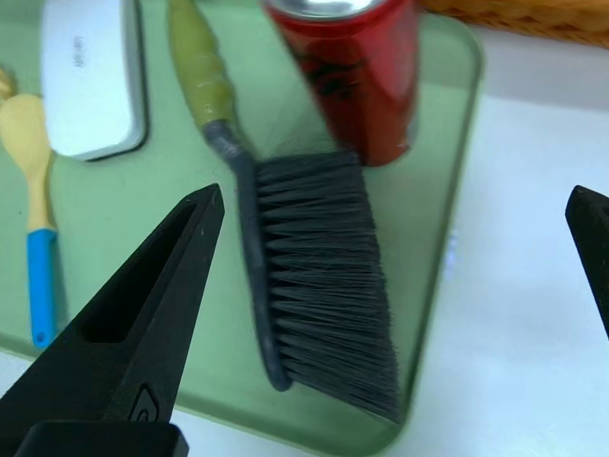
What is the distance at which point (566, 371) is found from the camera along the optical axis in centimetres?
24.1

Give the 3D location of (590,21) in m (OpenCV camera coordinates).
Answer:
(0.162, -0.117, 0.248)

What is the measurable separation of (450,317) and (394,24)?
0.167m

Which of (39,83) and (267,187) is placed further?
(39,83)

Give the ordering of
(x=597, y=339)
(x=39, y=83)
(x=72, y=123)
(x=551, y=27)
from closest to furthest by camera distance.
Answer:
(x=597, y=339) < (x=551, y=27) < (x=72, y=123) < (x=39, y=83)

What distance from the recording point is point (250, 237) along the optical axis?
253 millimetres

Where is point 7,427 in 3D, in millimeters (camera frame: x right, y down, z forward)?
(-41, 27, 69)

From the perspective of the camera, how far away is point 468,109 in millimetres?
291

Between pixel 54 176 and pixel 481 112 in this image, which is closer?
pixel 481 112

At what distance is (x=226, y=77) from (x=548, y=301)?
0.842 ft

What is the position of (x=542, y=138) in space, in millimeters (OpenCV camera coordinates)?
(149, -57, 279)

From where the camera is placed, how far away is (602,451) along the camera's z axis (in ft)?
0.750

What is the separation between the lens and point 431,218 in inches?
10.94

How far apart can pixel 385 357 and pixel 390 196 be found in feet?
0.358

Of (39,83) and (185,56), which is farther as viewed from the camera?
(39,83)

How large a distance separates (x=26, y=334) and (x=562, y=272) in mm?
338

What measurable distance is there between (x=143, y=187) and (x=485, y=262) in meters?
0.229

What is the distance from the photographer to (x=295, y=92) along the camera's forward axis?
320 mm

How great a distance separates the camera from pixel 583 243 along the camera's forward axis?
0.112m

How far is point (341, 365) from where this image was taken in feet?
0.731

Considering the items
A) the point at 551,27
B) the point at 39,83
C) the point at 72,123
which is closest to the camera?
the point at 551,27

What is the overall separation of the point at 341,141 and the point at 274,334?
0.111 m

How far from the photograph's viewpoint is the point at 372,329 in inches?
8.50
